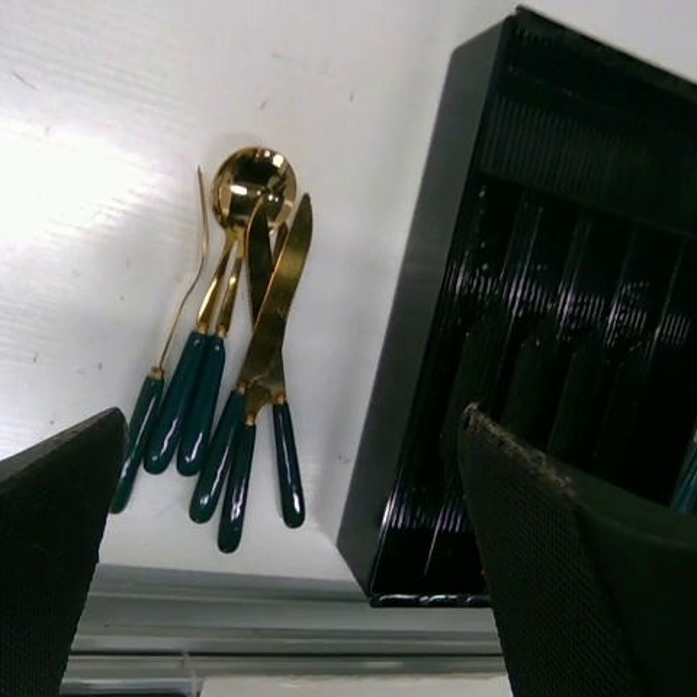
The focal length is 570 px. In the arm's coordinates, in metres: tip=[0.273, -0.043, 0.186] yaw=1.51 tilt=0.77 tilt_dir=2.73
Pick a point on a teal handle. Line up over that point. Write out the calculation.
Teal handle: pixel (198, 424)
Where the gripper would land: (203, 332)
Offset right in the image ≈ -0.004 m
Offset up in the image ≈ -0.050 m
Image right, in the arm's axes = (cos(yaw), sin(yaw)) = (cos(1.51), sin(1.51)) = (0.061, 0.998)
Image up, in the arm's axes = (-sin(yaw), cos(yaw)) = (-0.998, 0.061)
Move = offset right * image right + offset up * image up = -0.004 * (0.061, 0.998) + (-0.050) * (-0.998, 0.061) = (0.050, -0.007) m
Target = tip + move = (0.273, -0.043) + (0.050, -0.007) = (0.323, -0.050) m
Distance to move = sqrt(0.050^2 + (-0.007)^2) = 0.050 m
Already lined up (within 0.02 m)? 0.050 >= 0.02, so no
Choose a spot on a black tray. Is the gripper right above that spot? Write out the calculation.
Black tray: pixel (594, 196)
Where the gripper would land: (203, 332)
Offset right in the image ≈ 0.216 m
Offset up in the image ≈ 0.076 m
Image right, in the arm's axes = (cos(yaw), sin(yaw)) = (cos(1.51), sin(1.51)) = (0.061, 0.998)
Image up, in the arm's axes = (-sin(yaw), cos(yaw)) = (-0.998, 0.061)
Move = offset right * image right + offset up * image up = 0.216 * (0.061, 0.998) + 0.076 * (-0.998, 0.061) = (-0.063, 0.220) m
Target = tip + move = (0.273, -0.043) + (-0.063, 0.220) = (0.210, 0.177) m
Distance to move = sqrt((-0.063)^2 + 0.220^2) = 0.229 m
Lined up (within 0.02 m)? 0.229 >= 0.02, so no
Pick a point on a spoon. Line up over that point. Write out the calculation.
Spoon: pixel (256, 174)
Where the gripper would land: (203, 332)
Offset right in the image ≈ 0.027 m
Offset up in the image ≈ 0.083 m
Image right, in the arm's axes = (cos(yaw), sin(yaw)) = (cos(1.51), sin(1.51)) = (0.061, 0.998)
Image up, in the arm's axes = (-sin(yaw), cos(yaw)) = (-0.998, 0.061)
Move = offset right * image right + offset up * image up = 0.027 * (0.061, 0.998) + 0.083 * (-0.998, 0.061) = (-0.081, 0.032) m
Target = tip + move = (0.273, -0.043) + (-0.081, 0.032) = (0.192, -0.011) m
Distance to move = sqrt((-0.081)^2 + 0.032^2) = 0.087 m
Already lined up (within 0.02 m)? 0.087 >= 0.02, so no
